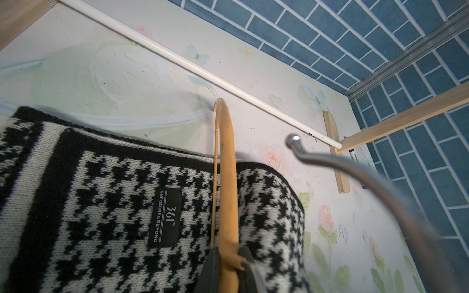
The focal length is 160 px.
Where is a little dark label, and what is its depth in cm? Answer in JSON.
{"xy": [163, 233], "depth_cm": 16.4}
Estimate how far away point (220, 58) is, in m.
0.343
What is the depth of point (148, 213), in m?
0.165
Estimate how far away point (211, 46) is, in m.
0.343
